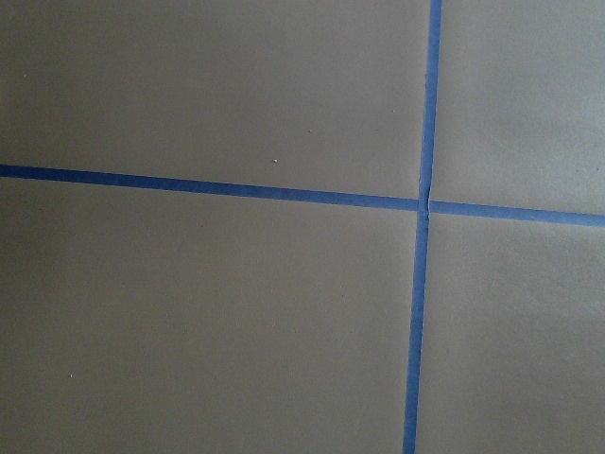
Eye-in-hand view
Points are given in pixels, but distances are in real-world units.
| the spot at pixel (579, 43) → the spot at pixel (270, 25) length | 26.5 cm. |
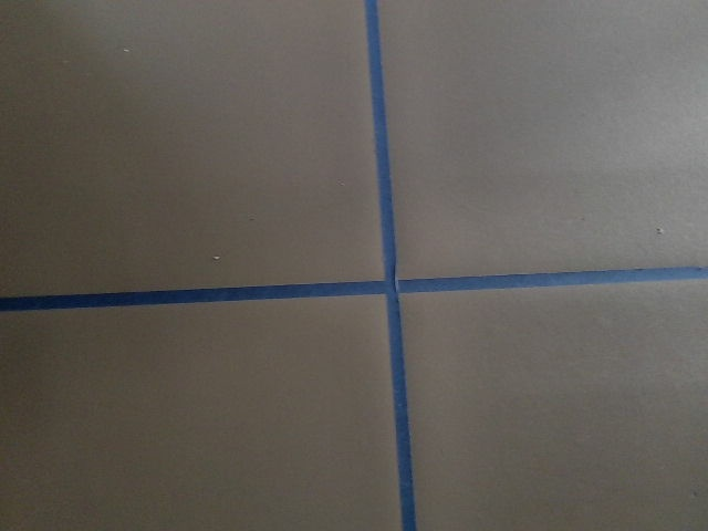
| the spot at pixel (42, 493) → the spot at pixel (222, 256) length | 20.7 cm. |
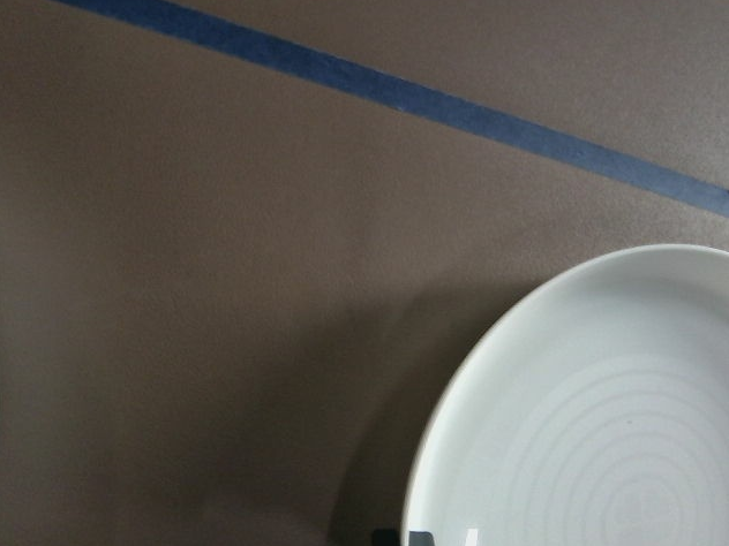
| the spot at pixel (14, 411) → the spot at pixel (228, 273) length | 6.8 cm. |
